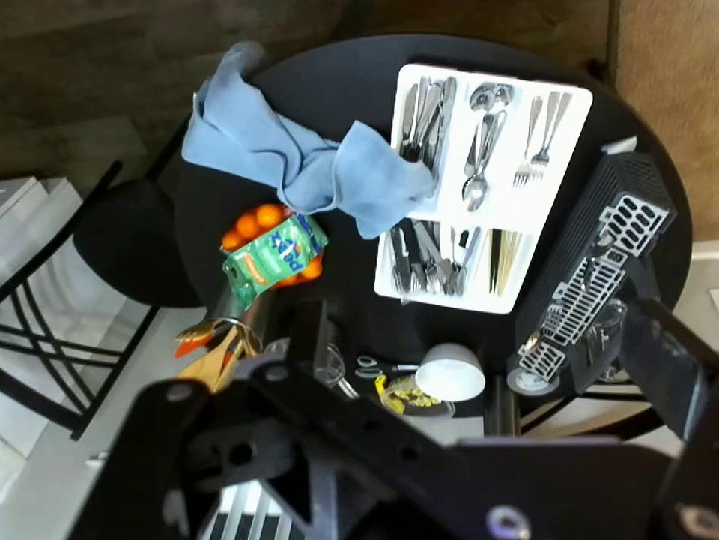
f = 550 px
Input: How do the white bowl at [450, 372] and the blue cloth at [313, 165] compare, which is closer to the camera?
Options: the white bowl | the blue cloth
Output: the blue cloth
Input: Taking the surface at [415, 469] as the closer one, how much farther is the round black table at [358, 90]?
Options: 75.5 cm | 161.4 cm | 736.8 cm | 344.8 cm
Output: 75.5 cm
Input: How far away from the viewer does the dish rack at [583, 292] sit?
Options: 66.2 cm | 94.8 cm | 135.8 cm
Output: 94.8 cm
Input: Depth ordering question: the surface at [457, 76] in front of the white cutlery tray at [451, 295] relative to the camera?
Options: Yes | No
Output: Yes
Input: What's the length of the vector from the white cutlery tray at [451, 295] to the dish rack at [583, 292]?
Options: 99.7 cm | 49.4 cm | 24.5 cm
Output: 24.5 cm
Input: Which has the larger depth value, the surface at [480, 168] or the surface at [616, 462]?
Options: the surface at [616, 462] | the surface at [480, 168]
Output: the surface at [480, 168]
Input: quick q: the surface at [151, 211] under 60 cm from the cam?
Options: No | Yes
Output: No
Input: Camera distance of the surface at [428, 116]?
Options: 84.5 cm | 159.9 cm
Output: 84.5 cm
